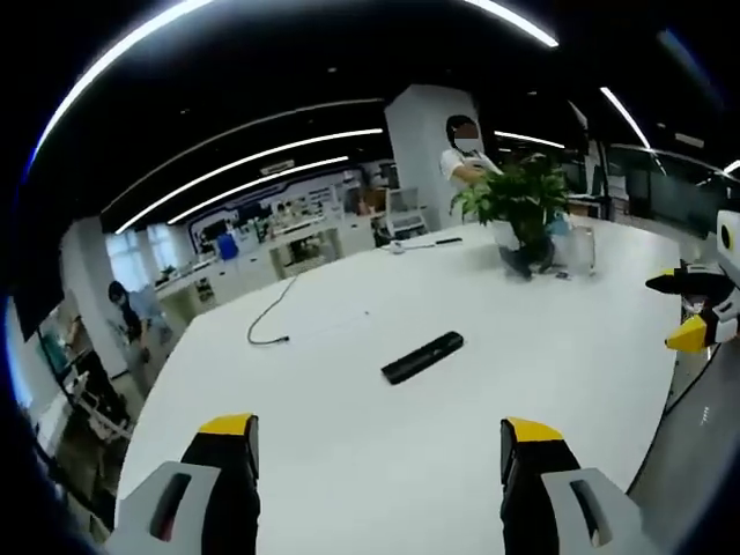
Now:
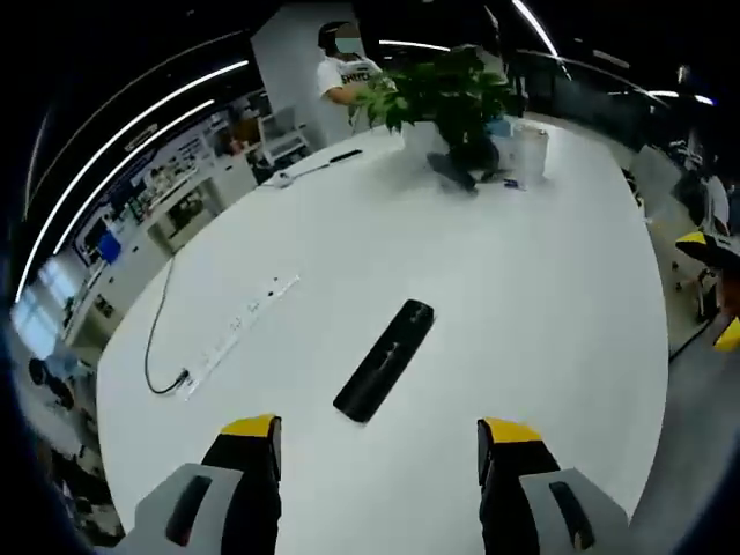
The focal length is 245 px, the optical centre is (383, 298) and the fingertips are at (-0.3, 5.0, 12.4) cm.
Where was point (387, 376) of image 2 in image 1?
[422, 365]
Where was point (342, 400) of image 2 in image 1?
[388, 369]
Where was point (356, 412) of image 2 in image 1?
[394, 376]
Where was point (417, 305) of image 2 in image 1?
[456, 335]
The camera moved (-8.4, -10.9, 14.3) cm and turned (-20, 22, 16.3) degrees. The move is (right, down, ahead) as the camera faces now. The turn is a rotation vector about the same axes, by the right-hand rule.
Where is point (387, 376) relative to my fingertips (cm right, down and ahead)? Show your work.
Same point in image 1: (422, 365)
Lens distortion: small
Corrected for the turn = (422, 365) rotated by (20, -22, -16.3) degrees = (332, 278)
Shift in y = 278 - 376 = -98 px
Pixels from centre = 278 - 298 = -20 px
Depth = (focal length * move down - pixels from centre * move ahead) / shift = (245 * (-10.9) - (-20) * 14.3) / (-98) = (-2670.5 - (-286)) / (-98) = -2384.5 / (-98) = 24.3 cm
Right of the camera ≈ 0.4 cm
Down from the camera ≈ 8.0 cm
Offset = (right, down, depth) - fingertips = (0.4, 8.0, 24.3) - (-0.3, 5.0, 12.4) = (0.7, 3.0, 11.9) cm
If I closed now, would that point be between the fingertips? no
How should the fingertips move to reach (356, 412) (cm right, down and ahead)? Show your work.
Same point in image 1: (394, 376)
Lens distortion: small
Corrected for the turn = (394, 376) rotated by (20, -22, -16.3) degrees = (309, 297)
Shift in y = 297 - 412 = -115 px
Pixels from centre = 297 - 298 = -1 px
Depth = (focal length * move down - pixels from centre * move ahead) / shift = (245 * (-10.9) - (-1) * 14.3) / (-115) = (-2670.5 - (-14.3)) / (-115) = -2656.2 / (-115) = 23.1 cm
Right of the camera ≈ -2.8 cm
Down from the camera ≈ 11.7 cm
Offset = (right, down, depth) - fingertips = (-2.8, 11.7, 23.1) - (-0.3, 5.0, 12.4) = (-2.5, 6.7, 10.7) cm
If I closed now, would that point be between the fingertips? no
